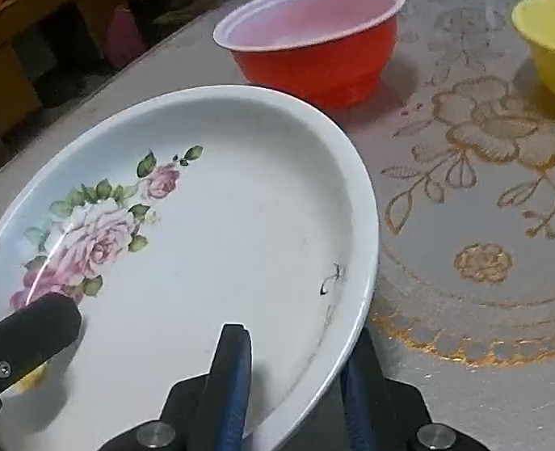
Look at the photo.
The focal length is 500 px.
camera range to the spot at (530, 435) (cm):
12.3
lens-to-spot at (447, 381) distance (cm):
14.6
range to the spot at (425, 392) (cm):
14.5
dist the spot at (45, 48) to the spot at (35, 92) (cm):
43.3
camera-to-spot at (100, 178) distance (cm):
19.7
the spot at (45, 48)-the spot at (515, 373) closer to camera:
spot at (515, 373)
distance between the spot at (425, 392) and the spot at (100, 178) (cm):
14.9
